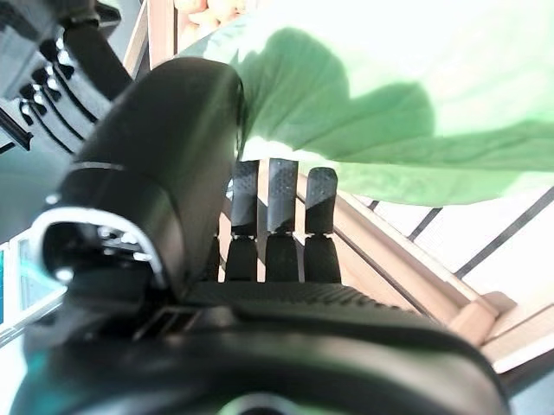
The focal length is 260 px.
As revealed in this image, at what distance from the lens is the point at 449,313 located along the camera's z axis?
313 millimetres

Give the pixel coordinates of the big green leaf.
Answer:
(390, 113)

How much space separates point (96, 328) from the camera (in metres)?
0.049

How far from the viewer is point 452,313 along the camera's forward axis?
31.3cm
